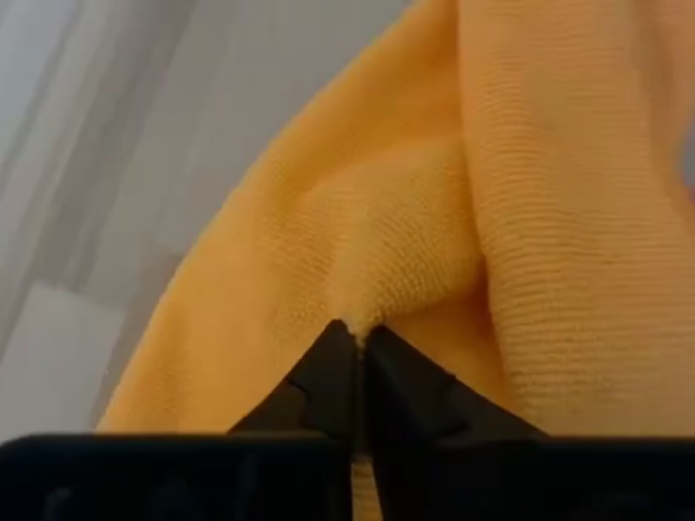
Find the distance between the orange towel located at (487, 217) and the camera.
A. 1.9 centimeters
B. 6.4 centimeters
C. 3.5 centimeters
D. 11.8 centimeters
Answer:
D
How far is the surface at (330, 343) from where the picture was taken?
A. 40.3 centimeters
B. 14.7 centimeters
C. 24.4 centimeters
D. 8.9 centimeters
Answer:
D
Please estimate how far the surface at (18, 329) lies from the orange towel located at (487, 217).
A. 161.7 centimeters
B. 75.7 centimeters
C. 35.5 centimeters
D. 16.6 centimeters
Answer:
D
